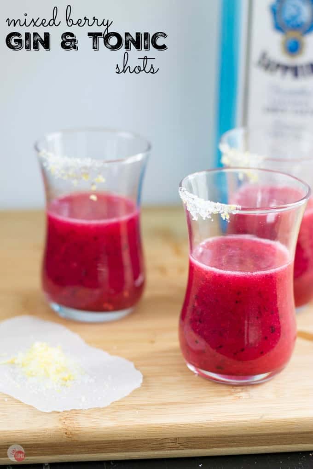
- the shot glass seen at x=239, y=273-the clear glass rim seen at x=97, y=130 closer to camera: the shot glass
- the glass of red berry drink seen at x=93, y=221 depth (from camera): 45.2 cm
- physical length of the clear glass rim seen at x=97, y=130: 5.2 cm
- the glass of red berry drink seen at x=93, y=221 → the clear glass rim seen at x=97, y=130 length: 5.3 cm
